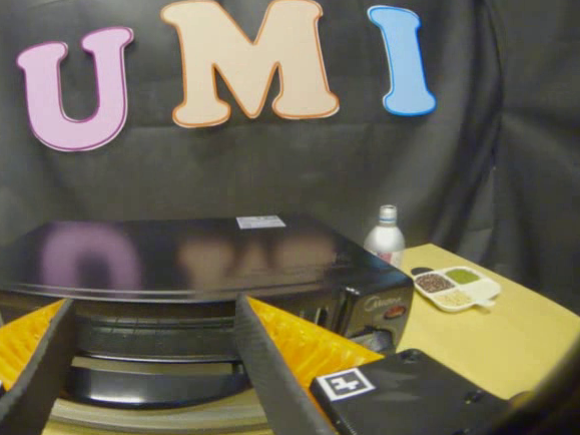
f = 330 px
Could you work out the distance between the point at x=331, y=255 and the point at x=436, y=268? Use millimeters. That's roughly 491 millimeters.
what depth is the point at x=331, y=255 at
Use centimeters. Its depth is about 25.9 centimeters.
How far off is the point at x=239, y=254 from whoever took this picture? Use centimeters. About 25.9 centimeters.
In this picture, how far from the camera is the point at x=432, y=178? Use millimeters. Close to 777 millimeters.
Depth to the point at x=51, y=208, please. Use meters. About 0.598 meters from the camera.
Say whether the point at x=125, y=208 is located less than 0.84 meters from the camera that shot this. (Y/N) Y
